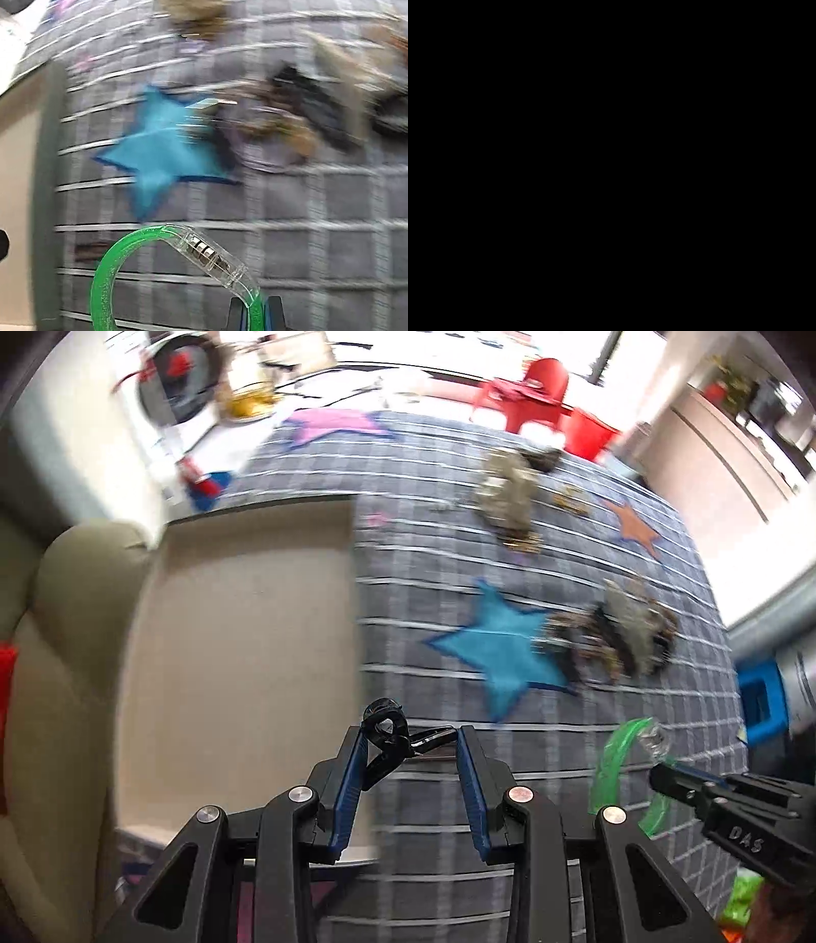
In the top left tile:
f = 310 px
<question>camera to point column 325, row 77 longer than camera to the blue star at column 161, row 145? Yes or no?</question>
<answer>No.</answer>
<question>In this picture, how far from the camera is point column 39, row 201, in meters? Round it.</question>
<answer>It's roughly 0.27 meters from the lens.</answer>
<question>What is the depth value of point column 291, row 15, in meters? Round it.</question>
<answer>Roughly 0.25 meters from the viewpoint.</answer>
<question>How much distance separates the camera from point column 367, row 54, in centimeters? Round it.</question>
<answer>The camera is 21 centimeters from point column 367, row 54.</answer>
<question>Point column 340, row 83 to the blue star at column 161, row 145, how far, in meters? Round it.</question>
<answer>~0.15 meters</answer>
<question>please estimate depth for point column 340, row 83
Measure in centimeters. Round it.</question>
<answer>I'd estimate 21 centimeters.</answer>
